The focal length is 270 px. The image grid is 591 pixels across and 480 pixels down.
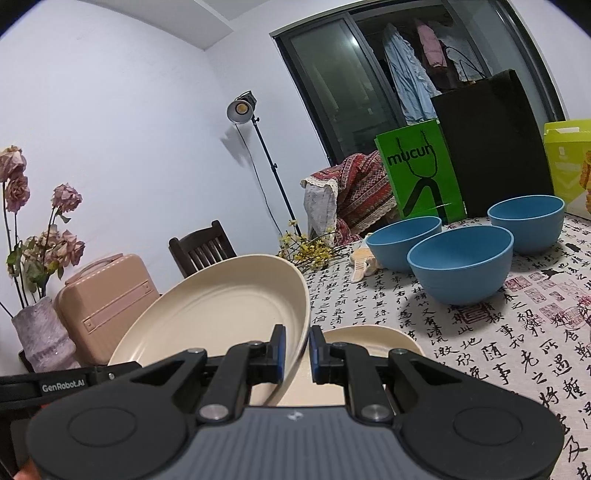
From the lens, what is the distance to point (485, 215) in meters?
0.577

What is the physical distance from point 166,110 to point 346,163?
43.25 inches

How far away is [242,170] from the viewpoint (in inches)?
79.04

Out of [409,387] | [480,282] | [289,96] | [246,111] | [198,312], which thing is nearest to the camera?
[409,387]

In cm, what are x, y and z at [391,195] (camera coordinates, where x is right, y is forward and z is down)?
(43.8, 118.2, -32.9)

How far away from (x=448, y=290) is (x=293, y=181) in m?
1.884

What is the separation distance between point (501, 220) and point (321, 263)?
475 millimetres

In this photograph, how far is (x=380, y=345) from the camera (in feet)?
0.927

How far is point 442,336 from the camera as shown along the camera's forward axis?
0.918ft

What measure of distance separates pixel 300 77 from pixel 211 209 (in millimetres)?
1389

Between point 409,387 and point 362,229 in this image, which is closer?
point 409,387

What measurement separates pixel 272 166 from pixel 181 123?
742mm

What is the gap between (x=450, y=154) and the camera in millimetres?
578

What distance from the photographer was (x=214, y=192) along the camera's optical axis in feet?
5.218

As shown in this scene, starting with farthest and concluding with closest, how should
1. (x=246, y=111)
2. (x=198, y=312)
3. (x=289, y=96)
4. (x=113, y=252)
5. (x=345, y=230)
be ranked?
(x=289, y=96) > (x=246, y=111) > (x=345, y=230) > (x=113, y=252) > (x=198, y=312)

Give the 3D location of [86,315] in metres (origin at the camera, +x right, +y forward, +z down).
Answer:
(-0.541, 0.548, 0.125)

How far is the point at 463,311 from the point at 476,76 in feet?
10.460

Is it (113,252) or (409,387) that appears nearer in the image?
(409,387)

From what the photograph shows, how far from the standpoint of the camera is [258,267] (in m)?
0.216

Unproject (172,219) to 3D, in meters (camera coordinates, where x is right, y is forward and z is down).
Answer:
(-0.588, 1.204, -0.223)

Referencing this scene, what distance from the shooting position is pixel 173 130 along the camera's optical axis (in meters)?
1.337

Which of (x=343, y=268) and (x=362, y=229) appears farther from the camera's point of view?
(x=362, y=229)

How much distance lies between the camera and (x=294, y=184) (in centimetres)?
203.2
